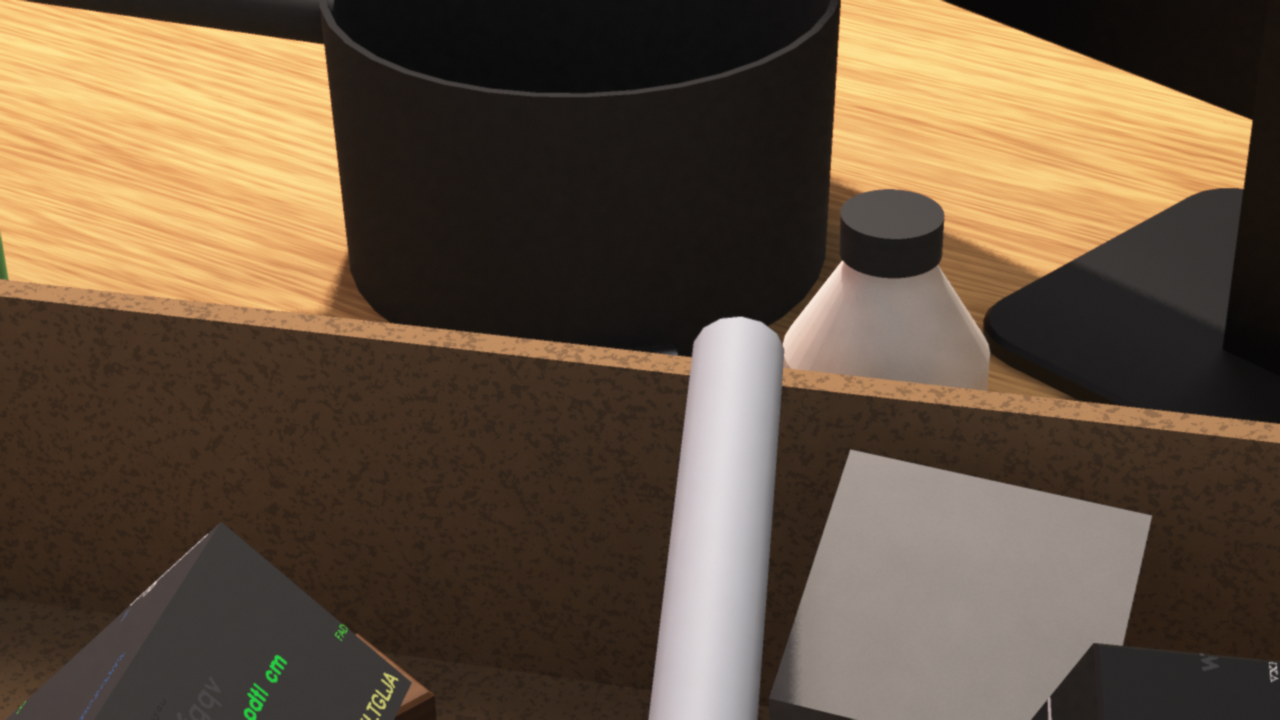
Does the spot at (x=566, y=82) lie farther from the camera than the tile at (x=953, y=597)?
yes
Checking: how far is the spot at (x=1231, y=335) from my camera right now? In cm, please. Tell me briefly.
The estimated depth of the spot at (x=1231, y=335) from the camera is 91.5 cm.
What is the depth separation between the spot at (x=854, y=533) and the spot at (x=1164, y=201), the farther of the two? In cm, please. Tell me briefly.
The depth of the spot at (x=1164, y=201) exceeds that of the spot at (x=854, y=533) by 38.5 cm.
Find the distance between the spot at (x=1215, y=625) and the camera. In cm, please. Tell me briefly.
Measured from the camera, the spot at (x=1215, y=625) is 70.9 cm away.
